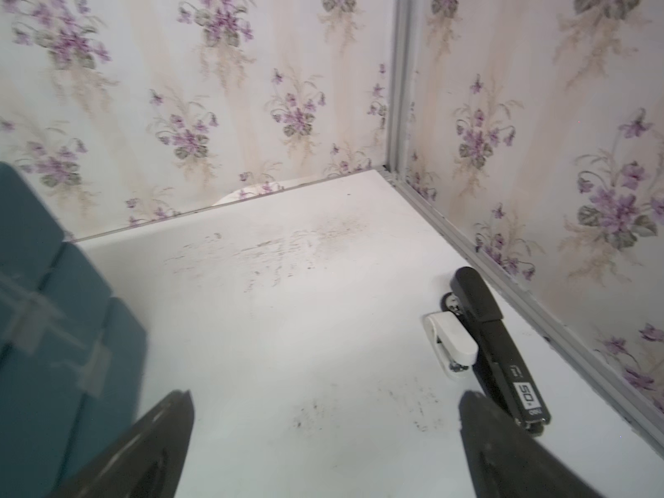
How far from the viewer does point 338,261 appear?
16.82 inches

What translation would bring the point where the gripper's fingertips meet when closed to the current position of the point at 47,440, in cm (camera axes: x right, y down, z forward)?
(-18.0, 6.5, 7.7)

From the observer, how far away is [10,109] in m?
0.44

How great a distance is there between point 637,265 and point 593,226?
0.177 ft

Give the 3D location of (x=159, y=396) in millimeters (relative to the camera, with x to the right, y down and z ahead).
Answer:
(-186, 148, 292)

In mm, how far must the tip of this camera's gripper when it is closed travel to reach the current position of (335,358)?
227

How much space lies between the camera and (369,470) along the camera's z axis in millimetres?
236

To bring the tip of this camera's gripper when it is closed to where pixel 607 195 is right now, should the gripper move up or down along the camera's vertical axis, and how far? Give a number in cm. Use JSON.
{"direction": "up", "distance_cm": 10.6}

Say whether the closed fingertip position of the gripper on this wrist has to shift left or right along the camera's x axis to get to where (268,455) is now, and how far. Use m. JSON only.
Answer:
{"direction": "left", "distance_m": 0.053}

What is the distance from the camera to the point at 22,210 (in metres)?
0.20

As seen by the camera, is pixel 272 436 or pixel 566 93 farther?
pixel 566 93

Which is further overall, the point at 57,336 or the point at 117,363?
the point at 117,363

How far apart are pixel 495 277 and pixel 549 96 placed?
0.23 meters

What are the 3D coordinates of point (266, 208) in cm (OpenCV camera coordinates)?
(-12.9, -7.4, 54.5)

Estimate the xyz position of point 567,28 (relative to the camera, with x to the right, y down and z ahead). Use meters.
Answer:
(0.264, -0.231, 0.326)

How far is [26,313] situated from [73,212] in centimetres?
50.0

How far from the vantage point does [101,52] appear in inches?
17.34

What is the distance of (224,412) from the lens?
0.28 metres

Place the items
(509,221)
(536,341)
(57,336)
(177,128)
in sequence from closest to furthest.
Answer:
1. (57,336)
2. (536,341)
3. (509,221)
4. (177,128)

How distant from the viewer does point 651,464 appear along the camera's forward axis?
0.23 meters

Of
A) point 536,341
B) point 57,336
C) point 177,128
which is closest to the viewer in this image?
point 57,336

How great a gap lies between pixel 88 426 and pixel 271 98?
55.0 centimetres

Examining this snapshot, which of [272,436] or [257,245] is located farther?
[257,245]

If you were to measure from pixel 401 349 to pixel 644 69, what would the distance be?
0.34 m

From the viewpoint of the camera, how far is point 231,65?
1.683ft

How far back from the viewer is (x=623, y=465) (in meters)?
0.23

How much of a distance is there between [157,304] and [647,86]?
59.9cm
